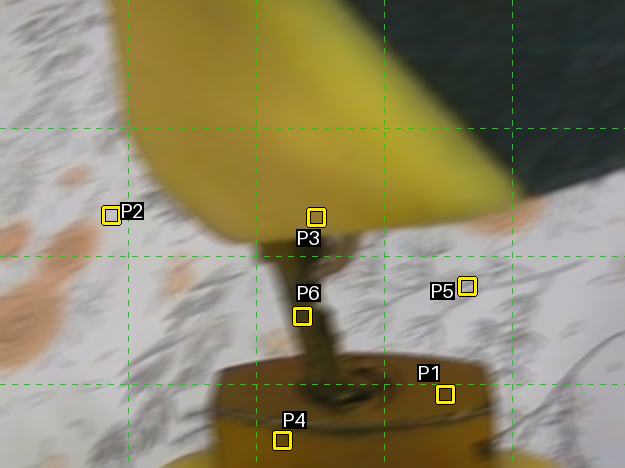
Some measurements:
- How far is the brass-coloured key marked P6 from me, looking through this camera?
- 8.5 cm
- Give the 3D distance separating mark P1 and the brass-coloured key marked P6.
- 1.8 cm
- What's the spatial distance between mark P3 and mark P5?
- 24.8 cm
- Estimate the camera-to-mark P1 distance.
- 8.7 cm
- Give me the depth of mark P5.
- 29.9 cm
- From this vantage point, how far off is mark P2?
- 38.6 cm
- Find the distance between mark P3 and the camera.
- 5.8 cm
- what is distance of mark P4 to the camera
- 8.4 cm
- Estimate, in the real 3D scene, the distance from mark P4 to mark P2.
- 31.8 cm
